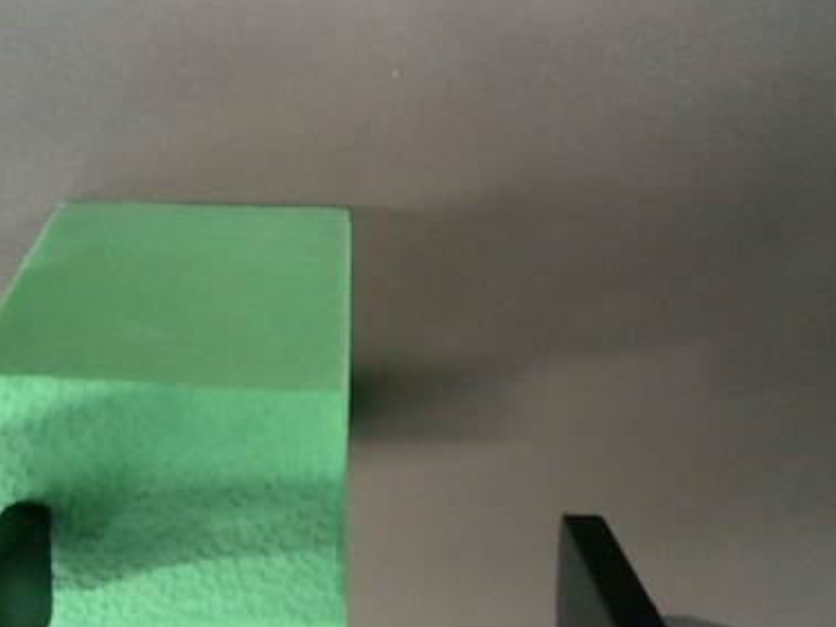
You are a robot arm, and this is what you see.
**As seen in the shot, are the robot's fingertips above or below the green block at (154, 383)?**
below

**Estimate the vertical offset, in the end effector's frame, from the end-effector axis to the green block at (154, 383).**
up 4.3 cm

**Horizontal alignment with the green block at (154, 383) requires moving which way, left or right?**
left

